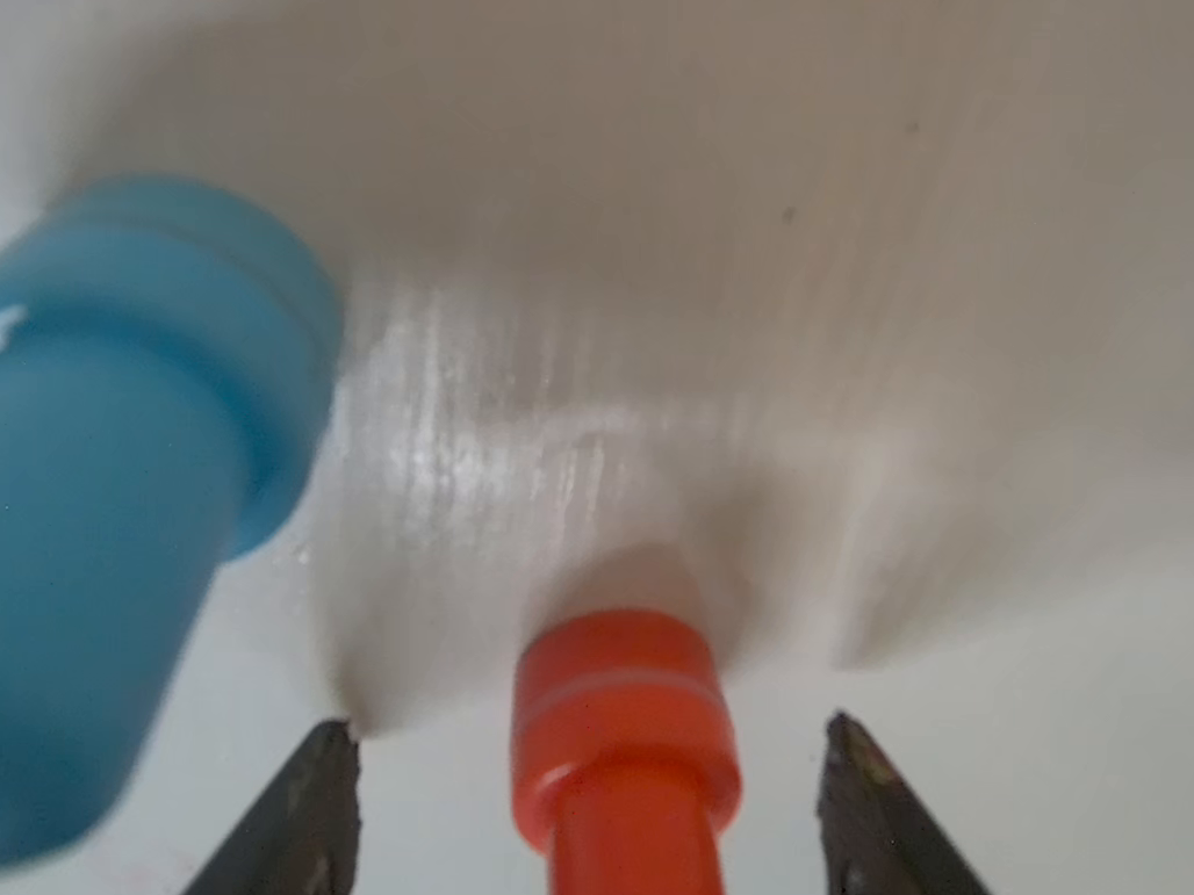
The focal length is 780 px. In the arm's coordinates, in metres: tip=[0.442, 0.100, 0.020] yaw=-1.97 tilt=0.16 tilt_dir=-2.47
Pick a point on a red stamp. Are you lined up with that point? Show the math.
Red stamp: at (616, 709)
Where the gripper would land: (581, 713)
Gap right in the picture ~ 0.002 m
Gap up in the picture ~ 0.019 m
Picture right, in the arm's axes = (cos(yaw), sin(yaw)) = (cos(-1.97), sin(-1.97)) = (-0.389, -0.921)
Picture up, in the arm's axes = (-sin(yaw), cos(yaw)) = (0.921, -0.389)
Move = gap right * picture right + gap up * picture up = 0.002 * (-0.389, -0.921) + 0.019 * (0.921, -0.389) = (0.017, -0.009) m
Goal = tip + move = (0.442, 0.100) + (0.017, -0.009) = (0.459, 0.091) m
Distance to move = sqrt(0.017**2 + (-0.009)**2) = 0.019 m
Lined up (within 0.02 m)? 0.019 < 0.02, so yes
